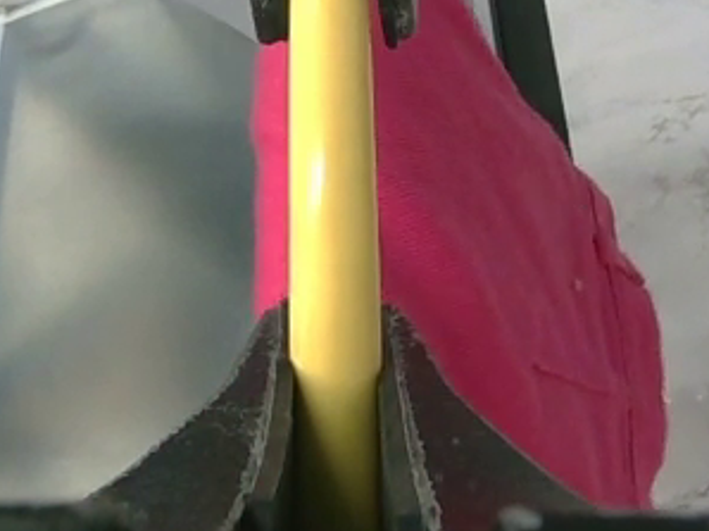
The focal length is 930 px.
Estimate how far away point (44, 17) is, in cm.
87.8
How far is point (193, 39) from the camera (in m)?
0.781
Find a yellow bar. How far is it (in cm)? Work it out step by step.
Position in the image: (336, 229)
Edge pixels: (290, 295), (378, 294)
Size in pixels = √((378 - 290)² + (295 - 294)²) = 88 px
Actual size ≈ 1.1 cm
Distance = focal length · actual size / size in pixels = 930 · 1.1 / 88 = 11.6 cm
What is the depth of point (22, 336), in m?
0.726
